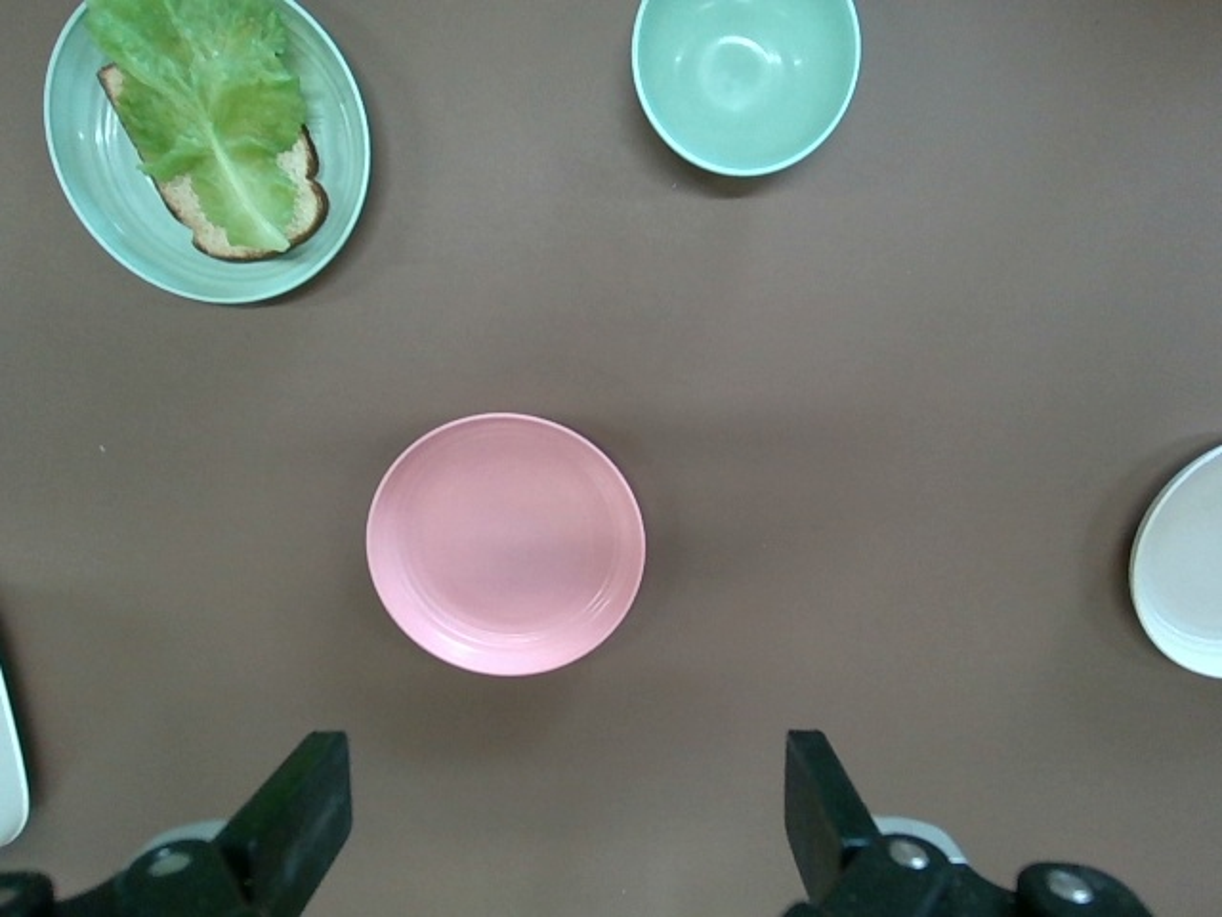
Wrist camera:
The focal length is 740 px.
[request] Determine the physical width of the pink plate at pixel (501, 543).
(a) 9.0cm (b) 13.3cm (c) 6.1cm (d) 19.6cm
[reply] d
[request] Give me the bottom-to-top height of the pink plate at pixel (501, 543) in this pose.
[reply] 1.7cm
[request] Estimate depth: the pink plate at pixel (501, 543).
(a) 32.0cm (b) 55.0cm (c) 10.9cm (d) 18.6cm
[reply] b
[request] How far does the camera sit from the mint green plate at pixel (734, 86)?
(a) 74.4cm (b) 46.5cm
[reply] b
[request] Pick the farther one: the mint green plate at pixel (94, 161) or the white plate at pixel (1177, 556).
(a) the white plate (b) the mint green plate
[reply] a
